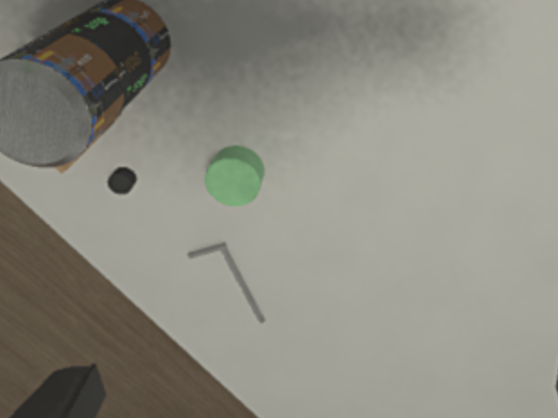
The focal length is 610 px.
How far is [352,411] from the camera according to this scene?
0.561 meters

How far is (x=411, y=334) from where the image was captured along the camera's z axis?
506 millimetres

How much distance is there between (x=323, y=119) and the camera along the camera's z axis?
415mm

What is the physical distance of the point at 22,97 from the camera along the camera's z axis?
11.26 inches

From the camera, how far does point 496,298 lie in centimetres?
47.5

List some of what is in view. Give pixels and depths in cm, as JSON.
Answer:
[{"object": "can", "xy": [69, 83], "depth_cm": 28.3}, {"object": "hex key", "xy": [235, 273], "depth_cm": 48.8}, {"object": "cylinder", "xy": [234, 176], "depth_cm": 42.3}]

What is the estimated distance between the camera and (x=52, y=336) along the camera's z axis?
5.596ft

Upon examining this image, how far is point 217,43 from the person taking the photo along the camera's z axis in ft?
1.306
